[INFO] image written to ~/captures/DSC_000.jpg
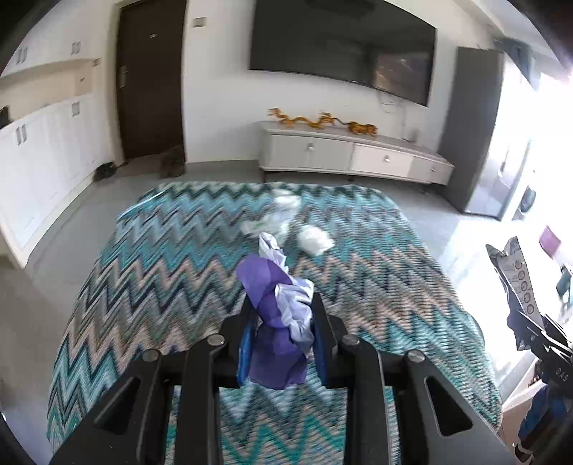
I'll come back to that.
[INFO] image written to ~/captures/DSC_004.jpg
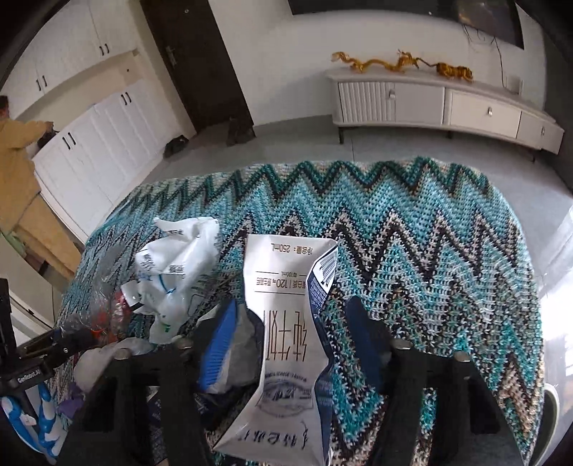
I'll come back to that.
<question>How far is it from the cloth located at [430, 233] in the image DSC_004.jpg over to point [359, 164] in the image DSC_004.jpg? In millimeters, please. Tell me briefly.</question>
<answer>About 104 mm.</answer>
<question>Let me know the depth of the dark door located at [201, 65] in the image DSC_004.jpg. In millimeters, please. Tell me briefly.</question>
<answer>I'd estimate 1492 mm.</answer>
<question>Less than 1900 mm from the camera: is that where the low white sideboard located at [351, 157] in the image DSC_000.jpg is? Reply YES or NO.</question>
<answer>YES</answer>
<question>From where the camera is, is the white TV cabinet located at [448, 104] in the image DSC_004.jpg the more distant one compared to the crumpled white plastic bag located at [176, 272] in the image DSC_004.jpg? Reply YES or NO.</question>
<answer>YES</answer>
